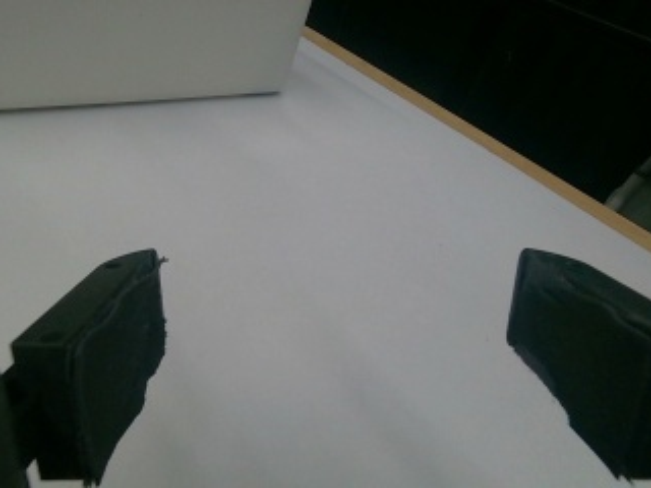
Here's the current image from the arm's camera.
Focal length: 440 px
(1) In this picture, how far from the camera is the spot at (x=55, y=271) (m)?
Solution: 0.19 metres.
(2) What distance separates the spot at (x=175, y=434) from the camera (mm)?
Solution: 153 millimetres.
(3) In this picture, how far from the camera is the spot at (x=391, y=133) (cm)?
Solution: 41 centimetres.
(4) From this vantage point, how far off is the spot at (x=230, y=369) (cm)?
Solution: 18 centimetres.
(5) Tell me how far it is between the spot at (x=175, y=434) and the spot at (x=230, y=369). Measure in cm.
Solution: 3 centimetres.
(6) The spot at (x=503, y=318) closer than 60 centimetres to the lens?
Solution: Yes.
